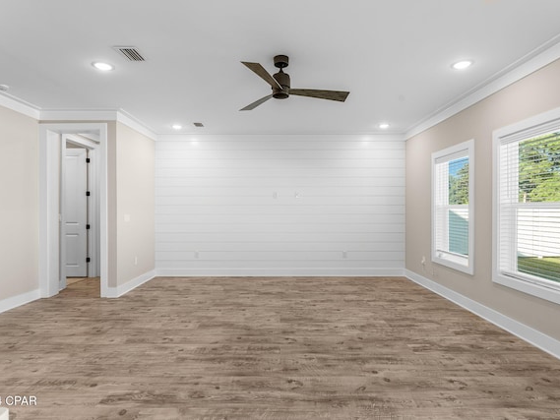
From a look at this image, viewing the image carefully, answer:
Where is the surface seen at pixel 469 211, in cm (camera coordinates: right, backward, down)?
(243, -411, 3)

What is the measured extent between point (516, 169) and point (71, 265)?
7.29m

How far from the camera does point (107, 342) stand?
124 inches

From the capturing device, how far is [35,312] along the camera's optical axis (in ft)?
13.5

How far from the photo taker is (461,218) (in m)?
4.52

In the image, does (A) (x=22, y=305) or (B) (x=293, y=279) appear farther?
(B) (x=293, y=279)

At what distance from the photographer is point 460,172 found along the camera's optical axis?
14.8 feet

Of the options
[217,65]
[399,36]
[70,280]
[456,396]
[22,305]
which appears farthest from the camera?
[70,280]

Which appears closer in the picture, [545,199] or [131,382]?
[131,382]

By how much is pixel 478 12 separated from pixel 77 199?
672cm

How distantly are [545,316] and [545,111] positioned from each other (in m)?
1.89

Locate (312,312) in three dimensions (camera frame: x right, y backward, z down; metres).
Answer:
(0.41, -4.07, 1.29)

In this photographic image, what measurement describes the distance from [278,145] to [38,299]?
183 inches

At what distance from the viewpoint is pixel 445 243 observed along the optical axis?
494 cm

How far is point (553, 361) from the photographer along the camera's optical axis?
272 centimetres

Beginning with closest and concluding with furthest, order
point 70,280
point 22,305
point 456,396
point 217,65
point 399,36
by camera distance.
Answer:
point 456,396 < point 399,36 < point 217,65 < point 22,305 < point 70,280

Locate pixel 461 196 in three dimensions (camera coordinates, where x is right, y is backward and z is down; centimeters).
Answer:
(253, -448, -19)

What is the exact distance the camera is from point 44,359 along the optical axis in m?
2.78

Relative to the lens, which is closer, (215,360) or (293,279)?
(215,360)

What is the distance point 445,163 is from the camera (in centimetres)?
493

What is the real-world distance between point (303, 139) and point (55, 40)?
430cm

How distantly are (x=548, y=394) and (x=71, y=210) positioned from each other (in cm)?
723

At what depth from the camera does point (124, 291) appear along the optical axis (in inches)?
199
